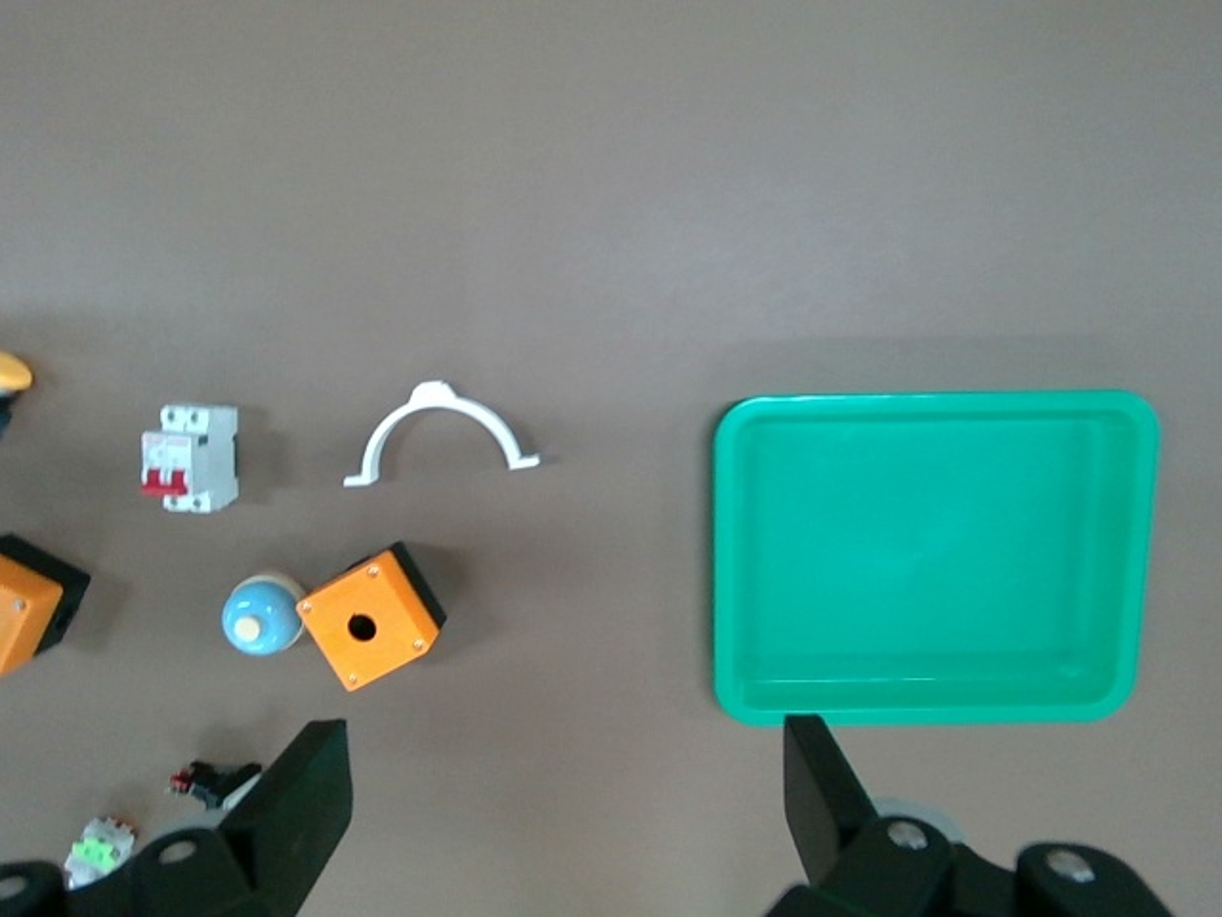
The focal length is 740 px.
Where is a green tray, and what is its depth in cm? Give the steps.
Pixel: (930, 554)
Edge pixels: (715, 560), (1147, 556)
Size in the image = √((1147 − 715)² + (560 − 556)²) = 432 px
Actual size ≈ 33.0 cm
Distance = focal length × actual size / size in the image = 740 × 33.0 / 432 = 56.5 cm
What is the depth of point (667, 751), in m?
0.62
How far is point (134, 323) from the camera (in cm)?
57.3
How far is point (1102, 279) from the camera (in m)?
0.55
